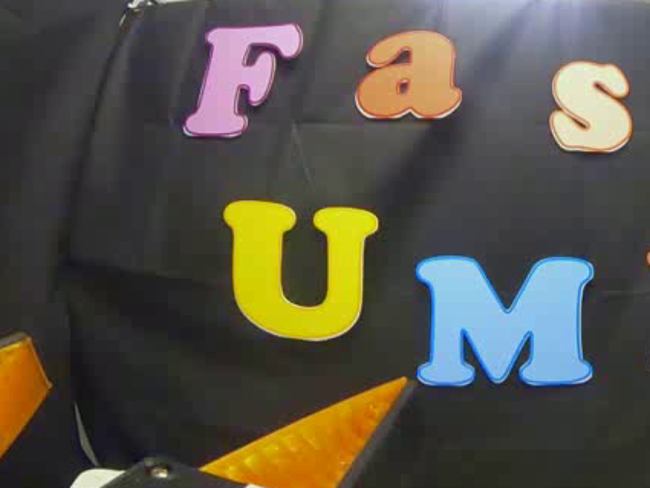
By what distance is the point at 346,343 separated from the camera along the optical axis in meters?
0.948

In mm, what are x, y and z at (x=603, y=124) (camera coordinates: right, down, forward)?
(566, -280, 867)

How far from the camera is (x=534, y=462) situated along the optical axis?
82.9 cm

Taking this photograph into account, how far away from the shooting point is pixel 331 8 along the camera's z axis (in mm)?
1072

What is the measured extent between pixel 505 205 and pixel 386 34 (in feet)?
1.714

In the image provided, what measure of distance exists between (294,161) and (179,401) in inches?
25.93

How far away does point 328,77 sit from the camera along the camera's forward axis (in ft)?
3.396

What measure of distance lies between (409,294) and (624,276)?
425 millimetres

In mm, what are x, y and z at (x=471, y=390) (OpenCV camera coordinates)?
(257, 325, 881)

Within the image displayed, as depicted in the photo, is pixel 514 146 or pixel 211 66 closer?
pixel 514 146

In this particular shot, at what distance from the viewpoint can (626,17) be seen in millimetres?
888

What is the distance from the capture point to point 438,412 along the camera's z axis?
895mm

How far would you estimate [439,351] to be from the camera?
90.7 cm

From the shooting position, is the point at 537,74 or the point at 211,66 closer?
the point at 537,74

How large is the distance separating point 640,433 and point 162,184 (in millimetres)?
1160

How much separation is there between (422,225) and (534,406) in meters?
0.456

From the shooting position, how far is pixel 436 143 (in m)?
0.948

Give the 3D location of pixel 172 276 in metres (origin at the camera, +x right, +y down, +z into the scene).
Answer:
(-0.347, 0.086, 1.048)

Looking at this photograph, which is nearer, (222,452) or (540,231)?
(540,231)

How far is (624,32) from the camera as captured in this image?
884 mm

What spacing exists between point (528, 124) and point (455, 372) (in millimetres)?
588
